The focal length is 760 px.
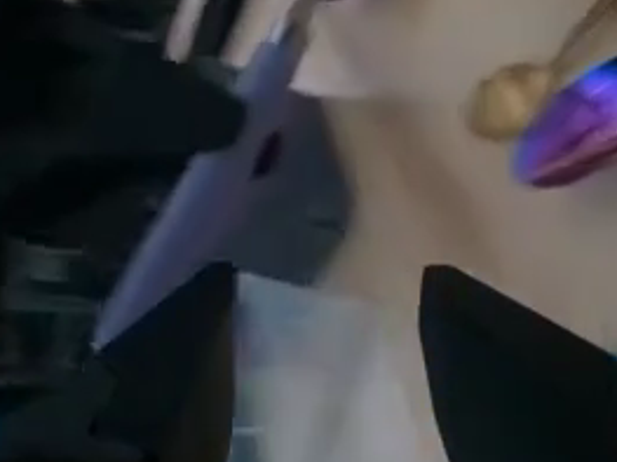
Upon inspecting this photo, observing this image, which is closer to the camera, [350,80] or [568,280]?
[568,280]

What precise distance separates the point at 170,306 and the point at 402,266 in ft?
1.088

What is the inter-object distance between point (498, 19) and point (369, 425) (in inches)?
8.76

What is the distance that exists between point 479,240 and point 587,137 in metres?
0.093

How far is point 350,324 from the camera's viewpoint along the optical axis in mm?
452

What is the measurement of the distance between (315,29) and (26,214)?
38.0 centimetres

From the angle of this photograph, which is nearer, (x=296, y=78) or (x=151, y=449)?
(x=151, y=449)

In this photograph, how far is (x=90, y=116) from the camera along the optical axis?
0.185 m

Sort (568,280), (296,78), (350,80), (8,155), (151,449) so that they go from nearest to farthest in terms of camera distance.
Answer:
(151,449) → (8,155) → (568,280) → (350,80) → (296,78)

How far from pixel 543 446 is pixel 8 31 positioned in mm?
165

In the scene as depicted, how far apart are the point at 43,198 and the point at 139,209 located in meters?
0.029

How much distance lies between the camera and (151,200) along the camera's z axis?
0.716 feet

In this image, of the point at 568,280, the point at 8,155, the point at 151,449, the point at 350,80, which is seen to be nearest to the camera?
the point at 151,449

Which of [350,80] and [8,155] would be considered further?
[350,80]

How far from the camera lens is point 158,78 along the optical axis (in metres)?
0.183

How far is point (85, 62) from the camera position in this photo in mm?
189

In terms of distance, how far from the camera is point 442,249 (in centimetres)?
38.2

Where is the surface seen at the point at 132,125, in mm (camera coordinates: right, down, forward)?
(-43, -26, 182)

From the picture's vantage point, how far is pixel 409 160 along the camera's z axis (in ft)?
1.366

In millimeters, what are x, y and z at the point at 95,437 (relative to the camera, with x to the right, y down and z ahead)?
(-17, 16, 60)

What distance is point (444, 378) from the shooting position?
0.097 meters

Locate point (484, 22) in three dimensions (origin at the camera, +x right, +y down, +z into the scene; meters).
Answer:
(0.086, -0.103, 0.372)

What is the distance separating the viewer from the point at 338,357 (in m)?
0.460
